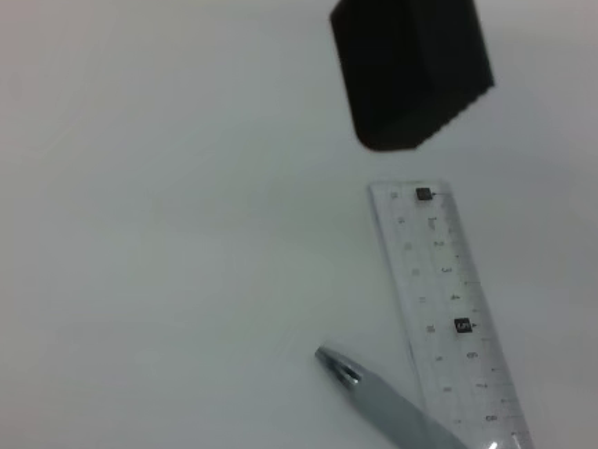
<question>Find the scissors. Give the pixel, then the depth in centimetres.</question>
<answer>I don't see the scissors anywhere in the frame.</answer>
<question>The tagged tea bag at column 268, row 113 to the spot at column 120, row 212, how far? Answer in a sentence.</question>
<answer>This image doesn't seem to have a tagged tea bag in it.</answer>
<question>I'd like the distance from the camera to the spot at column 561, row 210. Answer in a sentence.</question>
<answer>That's 27.7 centimetres.</answer>
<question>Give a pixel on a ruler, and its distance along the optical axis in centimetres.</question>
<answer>column 457, row 373, 24.7 centimetres</answer>
